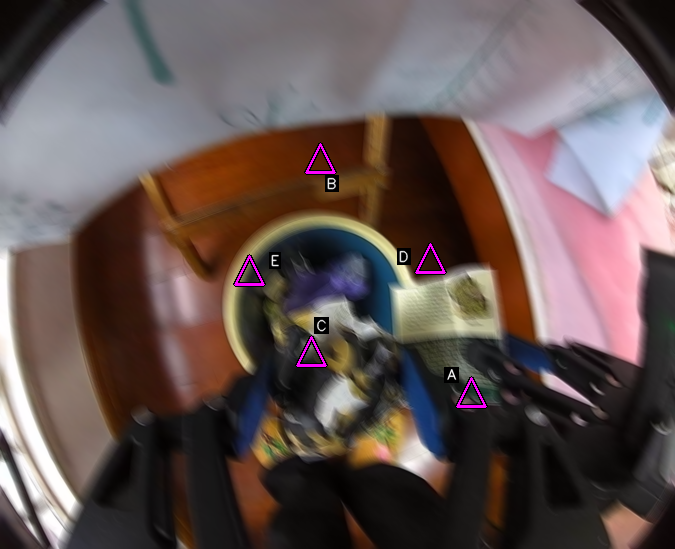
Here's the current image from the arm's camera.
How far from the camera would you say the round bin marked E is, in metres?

0.302 metres

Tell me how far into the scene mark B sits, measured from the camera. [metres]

0.582 metres

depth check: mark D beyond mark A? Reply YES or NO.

YES

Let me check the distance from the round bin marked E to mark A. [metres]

0.266 metres

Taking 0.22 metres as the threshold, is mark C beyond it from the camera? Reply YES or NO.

NO

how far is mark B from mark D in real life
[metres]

0.364 metres

